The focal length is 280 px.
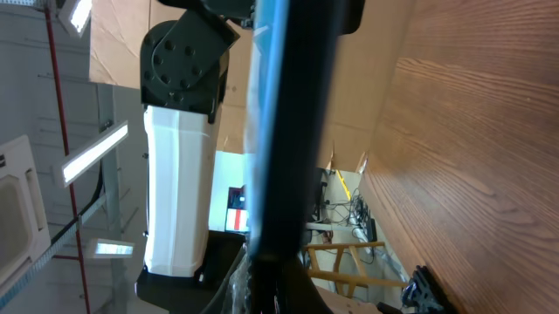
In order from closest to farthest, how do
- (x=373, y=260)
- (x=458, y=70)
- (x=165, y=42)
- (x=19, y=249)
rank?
(x=165, y=42), (x=458, y=70), (x=19, y=249), (x=373, y=260)

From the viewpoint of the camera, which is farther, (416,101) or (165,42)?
(416,101)

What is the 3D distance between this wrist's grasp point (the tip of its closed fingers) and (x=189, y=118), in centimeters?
16.7

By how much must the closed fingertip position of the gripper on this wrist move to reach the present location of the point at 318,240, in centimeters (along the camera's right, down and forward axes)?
(52.7, 105.1, 353.7)

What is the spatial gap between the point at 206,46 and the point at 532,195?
440 mm

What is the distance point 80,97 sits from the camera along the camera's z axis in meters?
3.240

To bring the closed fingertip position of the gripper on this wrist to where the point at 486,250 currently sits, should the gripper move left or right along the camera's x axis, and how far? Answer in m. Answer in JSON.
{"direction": "right", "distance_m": 0.317}

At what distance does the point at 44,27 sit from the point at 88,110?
2.966ft

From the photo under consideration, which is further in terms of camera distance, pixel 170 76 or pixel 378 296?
pixel 378 296

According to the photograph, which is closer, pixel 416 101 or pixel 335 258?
pixel 416 101

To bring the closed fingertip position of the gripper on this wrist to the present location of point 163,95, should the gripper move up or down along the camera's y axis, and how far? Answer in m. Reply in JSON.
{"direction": "up", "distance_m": 0.082}

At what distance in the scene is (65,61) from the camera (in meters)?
3.081

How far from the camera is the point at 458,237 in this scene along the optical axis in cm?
48.3

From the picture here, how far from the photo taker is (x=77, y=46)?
3.034 meters

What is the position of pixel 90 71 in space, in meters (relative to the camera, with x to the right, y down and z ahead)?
(-0.504, -0.228, 0.759)

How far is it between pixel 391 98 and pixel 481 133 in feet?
1.153

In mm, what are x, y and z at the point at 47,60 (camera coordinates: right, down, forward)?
(-2476, -1026, 3030)

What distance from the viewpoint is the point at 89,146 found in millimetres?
2839

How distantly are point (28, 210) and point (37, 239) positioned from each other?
12.10 inches

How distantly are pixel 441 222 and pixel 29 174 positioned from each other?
2.619 m

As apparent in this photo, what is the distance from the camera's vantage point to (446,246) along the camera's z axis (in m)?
0.507

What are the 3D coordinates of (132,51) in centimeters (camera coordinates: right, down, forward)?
(-38.6, -27.7, 75.0)

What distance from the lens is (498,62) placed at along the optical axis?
44.9 cm

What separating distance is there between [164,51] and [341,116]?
0.713 metres

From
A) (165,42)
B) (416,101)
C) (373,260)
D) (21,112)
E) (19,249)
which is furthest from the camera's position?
(21,112)

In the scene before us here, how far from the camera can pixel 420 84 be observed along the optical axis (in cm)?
66.3

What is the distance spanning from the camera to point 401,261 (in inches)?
25.30
